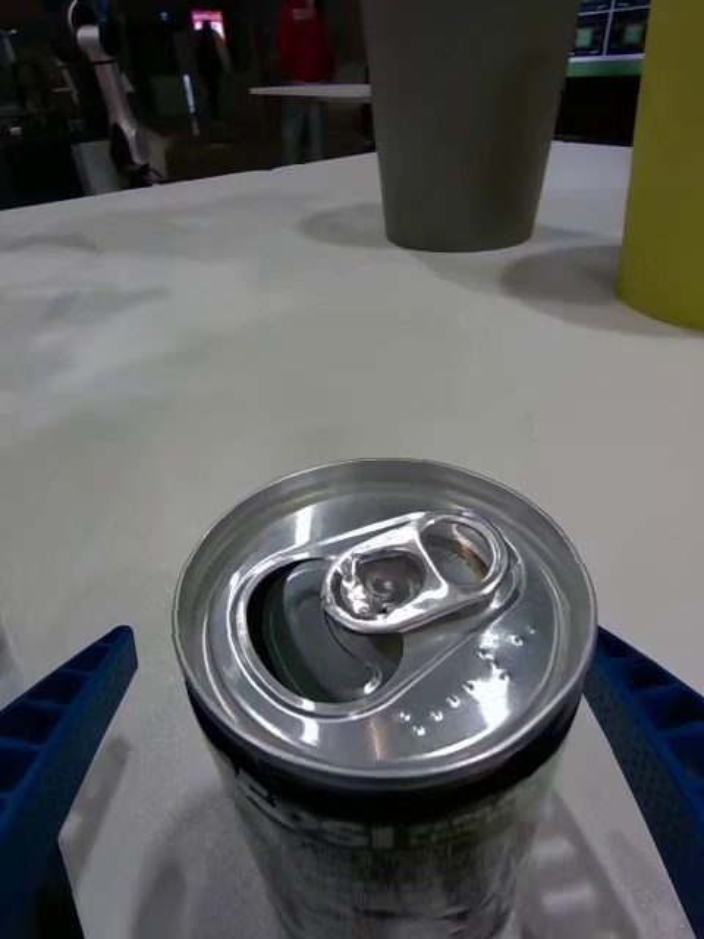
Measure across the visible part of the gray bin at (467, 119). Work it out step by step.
Actual span ≈ 16.6 cm
Edge pixels: (374, 126), (555, 126)
Apparent span = 555 - 374 = 181 px
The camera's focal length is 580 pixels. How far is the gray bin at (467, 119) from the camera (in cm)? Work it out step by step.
Distance from the camera = focal length * actual span / apparent span = 580 * 16.6 / 181 = 53.2 cm
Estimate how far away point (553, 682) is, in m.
0.06
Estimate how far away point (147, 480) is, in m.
0.27
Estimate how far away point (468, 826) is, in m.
0.06
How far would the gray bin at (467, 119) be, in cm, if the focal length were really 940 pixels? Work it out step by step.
Distance from the camera = focal length * actual span / apparent span = 940 * 16.6 / 181 = 86.2 cm
